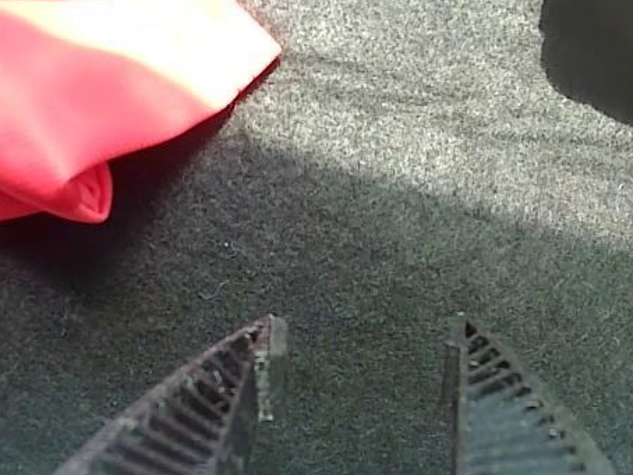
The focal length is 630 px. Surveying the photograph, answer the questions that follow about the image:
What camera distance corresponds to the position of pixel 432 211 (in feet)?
0.609

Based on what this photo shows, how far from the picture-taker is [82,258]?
17.9cm

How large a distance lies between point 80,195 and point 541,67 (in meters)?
0.138

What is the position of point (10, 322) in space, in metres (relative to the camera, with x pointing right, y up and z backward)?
(-0.085, -0.024, -0.177)

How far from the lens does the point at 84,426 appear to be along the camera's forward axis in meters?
0.176

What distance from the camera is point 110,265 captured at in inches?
7.07

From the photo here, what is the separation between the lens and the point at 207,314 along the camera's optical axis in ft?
0.589

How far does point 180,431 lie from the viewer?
0.098m

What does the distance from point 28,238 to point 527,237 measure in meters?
0.144

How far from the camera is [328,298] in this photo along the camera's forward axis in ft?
0.596

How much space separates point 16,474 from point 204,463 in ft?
0.363

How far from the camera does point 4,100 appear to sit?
15.2 cm

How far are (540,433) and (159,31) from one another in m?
0.139

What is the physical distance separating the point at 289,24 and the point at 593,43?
94 millimetres

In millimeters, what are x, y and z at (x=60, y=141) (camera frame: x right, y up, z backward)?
(-61, 23, -153)

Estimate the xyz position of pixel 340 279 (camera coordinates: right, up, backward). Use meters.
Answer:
(0.007, -0.012, -0.182)

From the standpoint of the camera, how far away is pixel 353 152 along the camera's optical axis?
185 millimetres

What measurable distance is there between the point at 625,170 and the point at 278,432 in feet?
0.426
